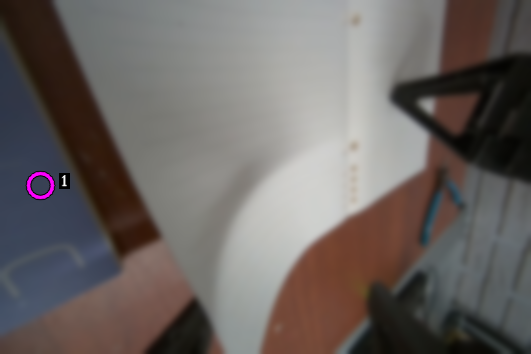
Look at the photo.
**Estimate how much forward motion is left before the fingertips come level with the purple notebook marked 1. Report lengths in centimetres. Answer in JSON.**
{"value_cm": 0.6}

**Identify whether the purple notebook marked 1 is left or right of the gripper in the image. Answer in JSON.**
{"value": "left"}

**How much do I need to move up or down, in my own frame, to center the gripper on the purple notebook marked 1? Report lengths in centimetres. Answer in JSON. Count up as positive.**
{"up_cm": 4.6}

